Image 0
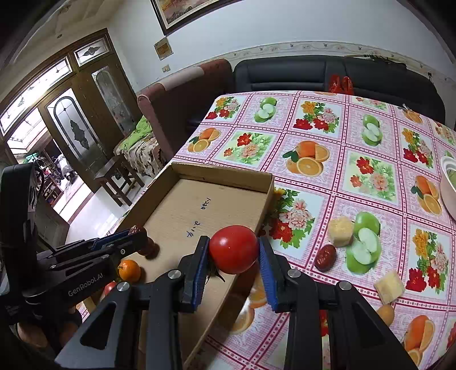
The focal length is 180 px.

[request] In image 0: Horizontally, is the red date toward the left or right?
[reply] Right
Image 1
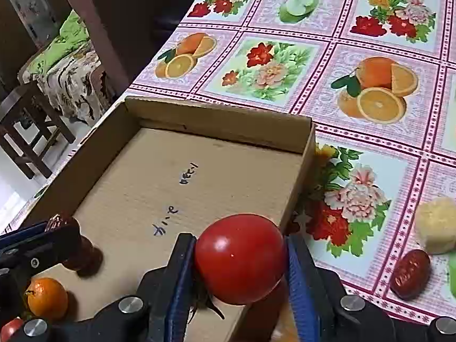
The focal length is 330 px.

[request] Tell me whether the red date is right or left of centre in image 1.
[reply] Right
